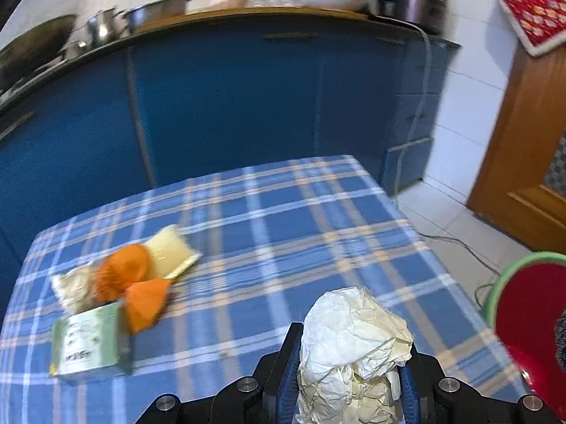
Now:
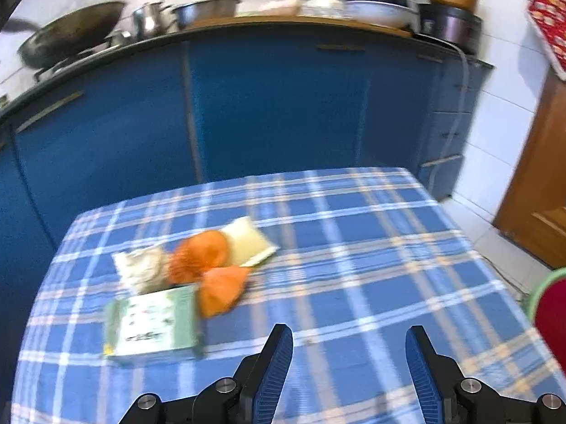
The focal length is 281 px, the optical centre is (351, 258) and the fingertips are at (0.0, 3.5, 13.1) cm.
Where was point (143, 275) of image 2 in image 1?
[75, 296]
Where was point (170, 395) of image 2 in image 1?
[106, 410]
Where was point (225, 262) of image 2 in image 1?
[146, 276]
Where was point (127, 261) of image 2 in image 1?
[60, 283]
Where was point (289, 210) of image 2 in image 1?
[221, 212]
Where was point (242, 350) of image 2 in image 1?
[165, 365]
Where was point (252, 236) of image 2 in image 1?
[174, 246]
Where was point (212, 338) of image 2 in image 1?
[139, 353]
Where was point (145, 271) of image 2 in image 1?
[77, 291]
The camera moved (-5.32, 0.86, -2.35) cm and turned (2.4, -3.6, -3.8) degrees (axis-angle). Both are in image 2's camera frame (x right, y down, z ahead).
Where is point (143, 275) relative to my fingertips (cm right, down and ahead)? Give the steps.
Match in image 1: (75, 296)
Lens distortion: too large to triangulate
Depth: about 18.5 cm
Right of the camera: about -17.1 cm
Down from the camera: about 1.4 cm
Offset = (right, down, depth) - fingertips = (-17.1, 1.4, 18.5) - (0.0, 3.5, 13.1) = (-17.1, -2.1, 5.4) cm
Between the fingers? no
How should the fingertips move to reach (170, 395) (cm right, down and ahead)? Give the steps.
Match in image 1: (106, 410)
Lens distortion: too large to triangulate
Depth: about 15.9 cm
Right of the camera: about -13.5 cm
Down from the camera: about 10.2 cm
Offset = (right, down, depth) - fingertips = (-13.5, 10.2, 15.9) - (0.0, 3.5, 13.1) = (-13.5, 6.7, 2.8) cm
Between the fingers? no
